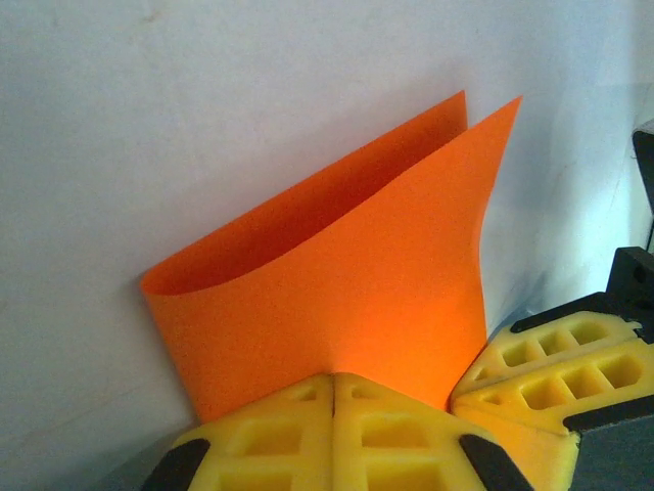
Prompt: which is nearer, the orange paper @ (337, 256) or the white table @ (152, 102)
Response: The white table, it seems.

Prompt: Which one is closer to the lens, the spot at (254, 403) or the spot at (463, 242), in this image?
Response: The spot at (254, 403), by the look of it.

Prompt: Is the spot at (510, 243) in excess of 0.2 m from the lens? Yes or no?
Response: No

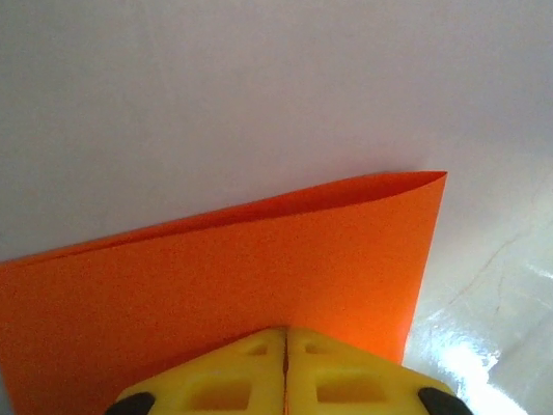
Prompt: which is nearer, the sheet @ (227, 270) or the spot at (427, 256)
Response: The sheet @ (227, 270), it seems.

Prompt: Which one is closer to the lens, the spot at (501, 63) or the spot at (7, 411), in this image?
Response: The spot at (7, 411), by the look of it.

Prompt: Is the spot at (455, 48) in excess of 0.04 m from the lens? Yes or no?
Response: Yes

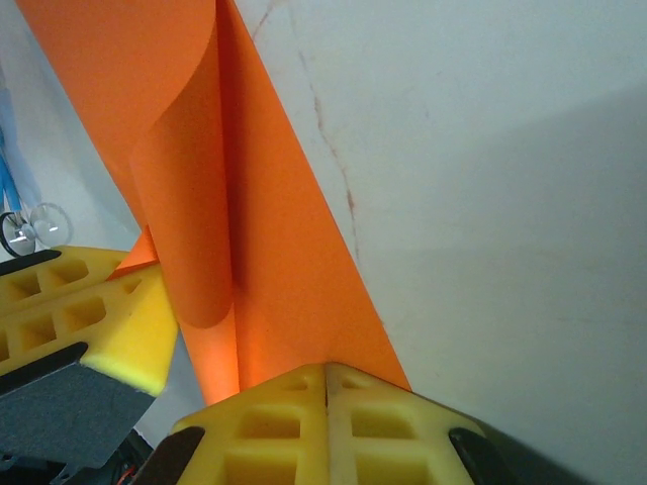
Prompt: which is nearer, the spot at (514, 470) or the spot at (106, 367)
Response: The spot at (514, 470), it seems.

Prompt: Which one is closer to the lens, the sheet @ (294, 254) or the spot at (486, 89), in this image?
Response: The spot at (486, 89), by the look of it.

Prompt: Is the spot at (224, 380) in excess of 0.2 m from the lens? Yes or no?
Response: No

